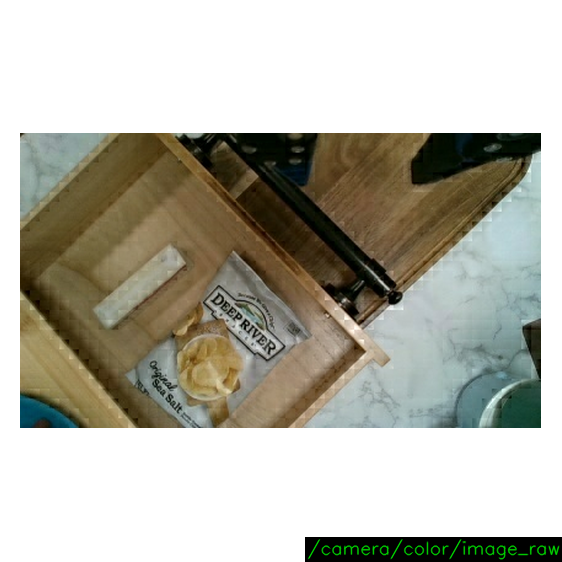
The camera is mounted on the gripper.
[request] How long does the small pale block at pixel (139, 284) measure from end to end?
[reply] 116 mm.
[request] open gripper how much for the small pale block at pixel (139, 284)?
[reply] 30 mm.
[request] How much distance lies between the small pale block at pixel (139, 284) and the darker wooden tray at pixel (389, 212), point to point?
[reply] 300 mm.
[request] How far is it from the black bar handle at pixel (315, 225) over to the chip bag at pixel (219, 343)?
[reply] 162 mm.
